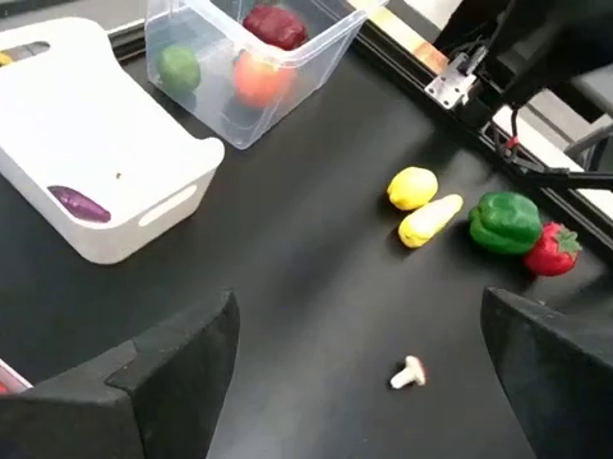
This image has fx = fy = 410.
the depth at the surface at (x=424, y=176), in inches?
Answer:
Estimated at 19.9 inches.
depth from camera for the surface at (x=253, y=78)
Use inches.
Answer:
It's roughly 15.3 inches from the lens.
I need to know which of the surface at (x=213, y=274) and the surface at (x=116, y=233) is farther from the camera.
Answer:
The surface at (x=213, y=274), by depth.
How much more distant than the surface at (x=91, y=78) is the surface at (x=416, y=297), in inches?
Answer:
Around 2.5 inches, I think.
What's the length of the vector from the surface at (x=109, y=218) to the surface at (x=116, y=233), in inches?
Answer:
approx 2.5 inches
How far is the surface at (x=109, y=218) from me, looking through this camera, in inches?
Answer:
About 14.6 inches.
